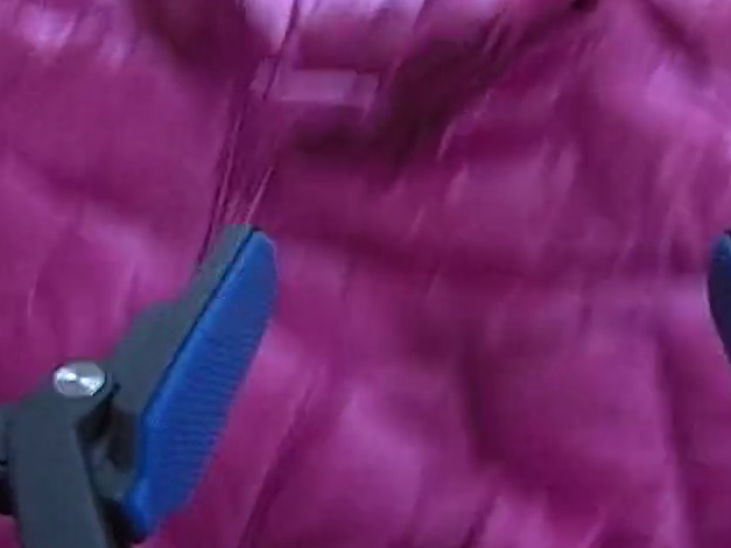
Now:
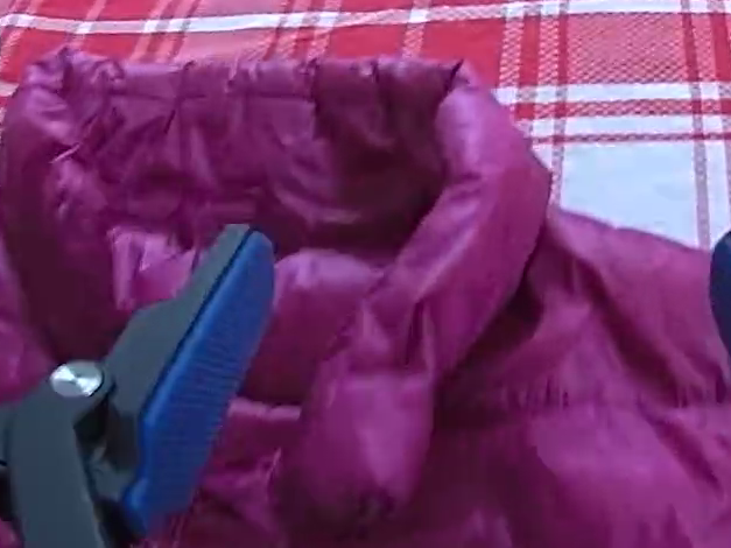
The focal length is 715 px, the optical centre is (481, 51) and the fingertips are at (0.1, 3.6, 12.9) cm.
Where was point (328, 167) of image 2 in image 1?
out of view
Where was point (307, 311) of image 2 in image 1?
[398, 15]
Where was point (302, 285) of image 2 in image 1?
[393, 2]
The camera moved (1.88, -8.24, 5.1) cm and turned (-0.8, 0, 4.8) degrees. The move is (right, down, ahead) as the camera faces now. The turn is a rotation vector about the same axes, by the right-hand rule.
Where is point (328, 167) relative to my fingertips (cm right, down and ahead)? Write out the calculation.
Match in image 1: out of view, so can't triangulate
Estimated depth ≈ 21.5 cm
Right of the camera = (x - centre x) * depth / focal length = (328 - 481) * 21.5 / 715 = -4.6 cm
Down from the camera = (y - centre y) * depth / focal length = (167 - 51) * 21.5 / 715 = 3.5 cm
Offset = (right, down, depth) - fingertips = (-4.6, 3.5, 21.5) - (0.1, 3.6, 12.9) = (-4.7, -0.1, 8.6) cm
Between the fingers? no
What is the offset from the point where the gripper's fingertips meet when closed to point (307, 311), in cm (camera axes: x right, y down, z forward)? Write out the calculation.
Match in image 1: (398, 15)
Lens distortion: large, but it mostly cancels out here
Without the rotation = (398, 15) rotated by (0.8, 0, -4.8) degrees = (395, 12)
Shift in y = 12 - 311 = -299 px
Pixels from centre = 12 - 51 = -39 px
Depth = (focal length * move down - pixels from centre * move ahead) / shift = (715 * (-8.24) - (-39) * 5.1) / (-299) = (-5891.6 - (-198.9)) / (-299) = -5692.7 / (-299) = 19.0 cm
Right of the camera ≈ -5.0 cm
Down from the camera ≈ 7.4 cm
Offset = (right, down, depth) - fingertips = (-5.0, 7.4, 19.0) - (0.1, 3.6, 12.9) = (-5.1, 3.8, 6.1) cm
Between the fingers? no
